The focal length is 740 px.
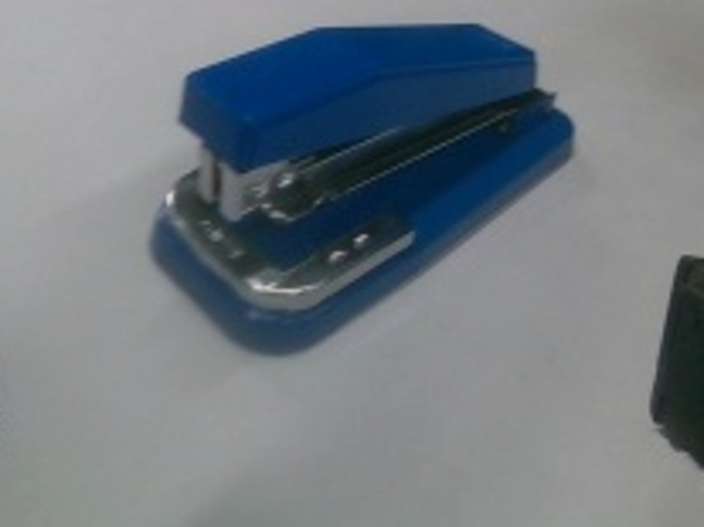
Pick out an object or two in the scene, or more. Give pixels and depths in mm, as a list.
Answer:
- stapler (362, 171): 191 mm

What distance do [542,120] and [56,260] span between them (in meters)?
0.15

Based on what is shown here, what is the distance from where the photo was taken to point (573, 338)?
19.4 cm

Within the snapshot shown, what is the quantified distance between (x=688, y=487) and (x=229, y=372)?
0.336ft

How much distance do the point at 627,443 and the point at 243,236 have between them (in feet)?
0.32

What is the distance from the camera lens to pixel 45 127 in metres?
0.23

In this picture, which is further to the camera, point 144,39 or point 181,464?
point 144,39

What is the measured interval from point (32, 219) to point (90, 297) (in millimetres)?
36

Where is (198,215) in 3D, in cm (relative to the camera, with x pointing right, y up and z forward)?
(-3.9, 1.2, 18.1)

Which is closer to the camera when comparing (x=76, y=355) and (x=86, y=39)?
(x=76, y=355)

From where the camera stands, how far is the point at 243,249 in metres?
0.17

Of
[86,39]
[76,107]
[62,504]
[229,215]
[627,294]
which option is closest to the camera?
[62,504]

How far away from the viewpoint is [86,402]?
161 mm

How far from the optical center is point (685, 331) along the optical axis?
9.3 centimetres

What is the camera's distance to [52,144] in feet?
0.73

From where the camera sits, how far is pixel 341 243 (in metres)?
0.18

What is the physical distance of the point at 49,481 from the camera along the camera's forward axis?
14.7 centimetres

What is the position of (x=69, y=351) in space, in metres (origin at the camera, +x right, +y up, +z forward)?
(-0.067, -0.021, 0.169)
